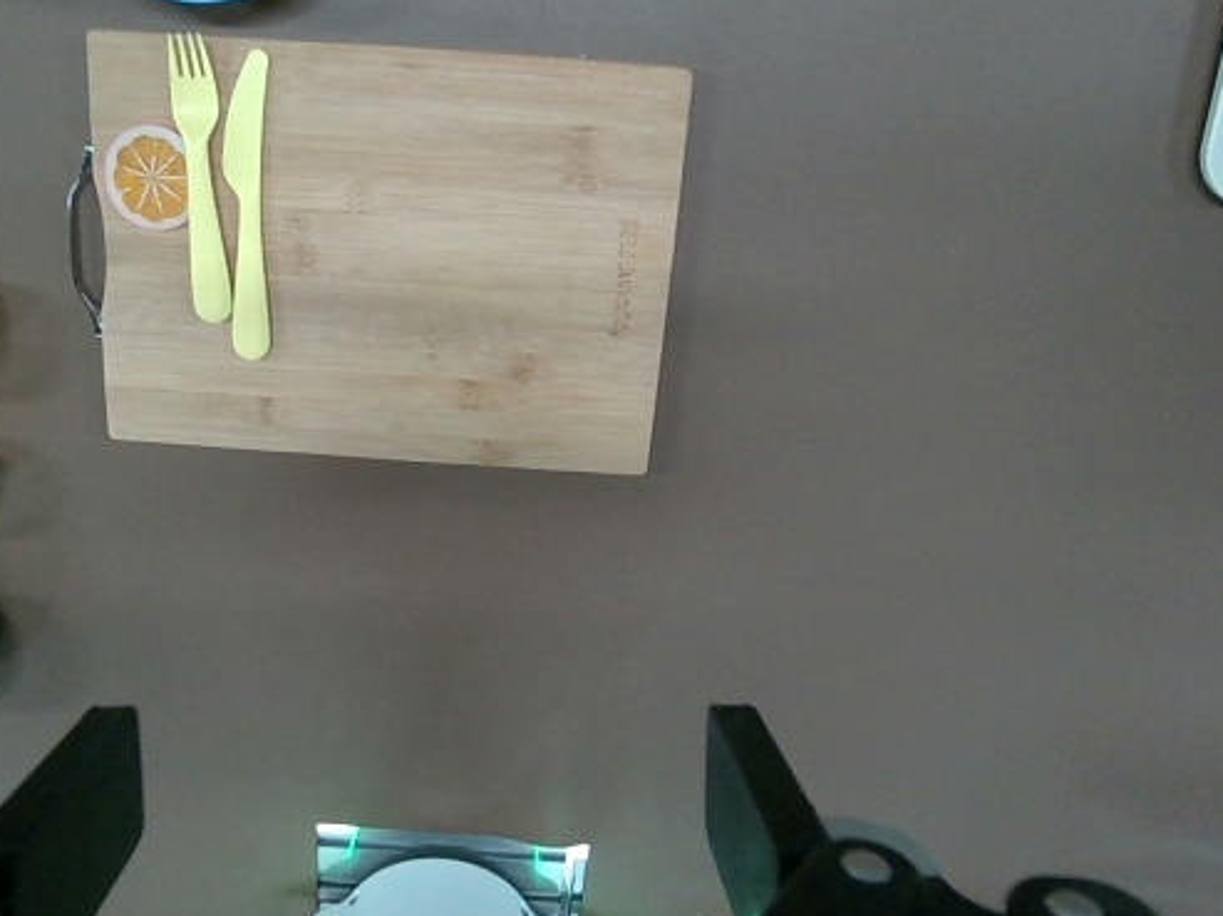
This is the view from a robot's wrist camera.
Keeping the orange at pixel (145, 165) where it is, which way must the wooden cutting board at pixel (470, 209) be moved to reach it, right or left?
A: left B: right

A

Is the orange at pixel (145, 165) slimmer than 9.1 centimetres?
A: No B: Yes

B

